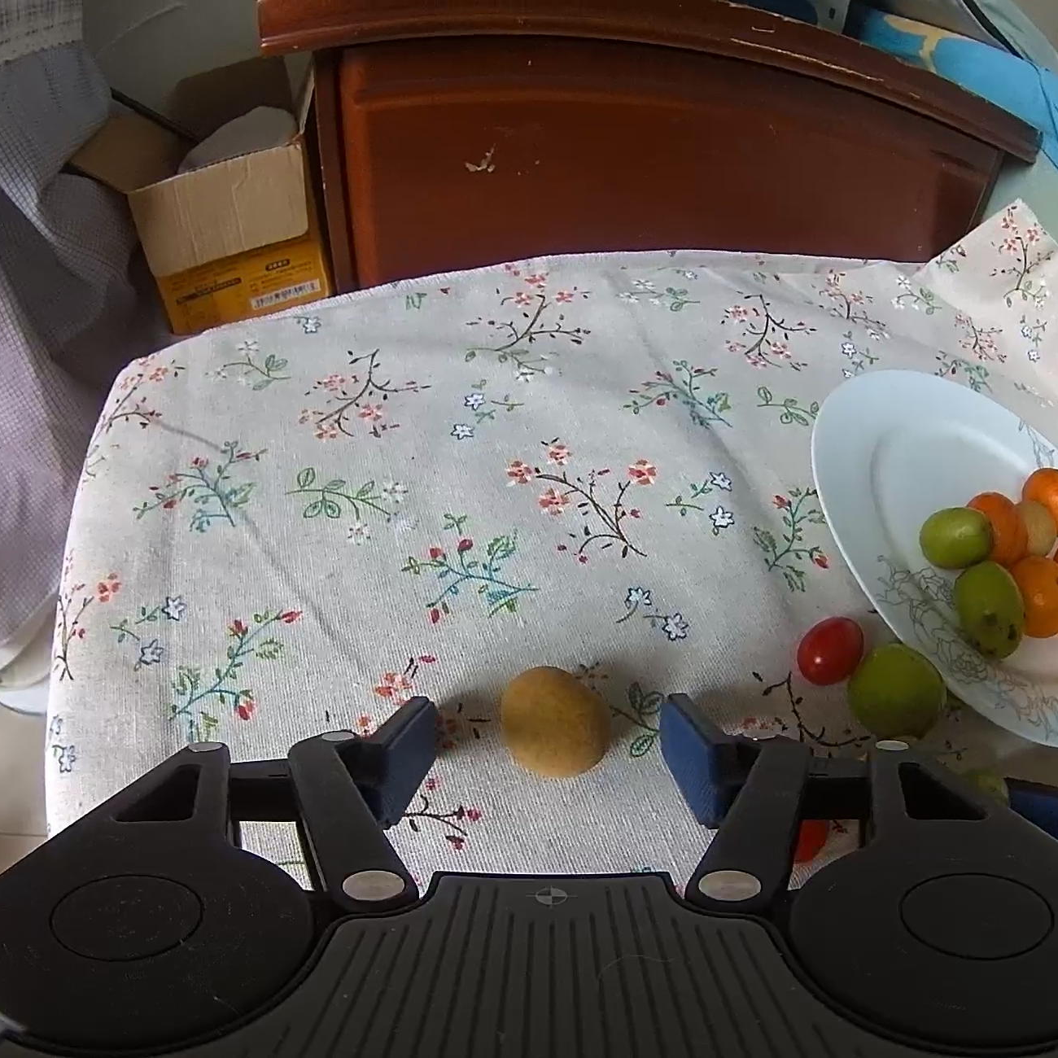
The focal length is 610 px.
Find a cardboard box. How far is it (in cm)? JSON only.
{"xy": [226, 220], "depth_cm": 31.8}
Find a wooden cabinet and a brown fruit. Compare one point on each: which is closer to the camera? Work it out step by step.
Wooden cabinet: at (633, 146), depth ≈ 25.5 cm
Brown fruit: at (556, 720), depth ≈ 14.8 cm
Compare the depths: 14.8 < 25.5
Closer to the camera: brown fruit
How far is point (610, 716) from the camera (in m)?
0.174
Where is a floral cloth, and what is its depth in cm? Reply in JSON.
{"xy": [389, 488], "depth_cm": 21.7}
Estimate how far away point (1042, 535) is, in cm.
20.3
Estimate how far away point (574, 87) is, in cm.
22.0
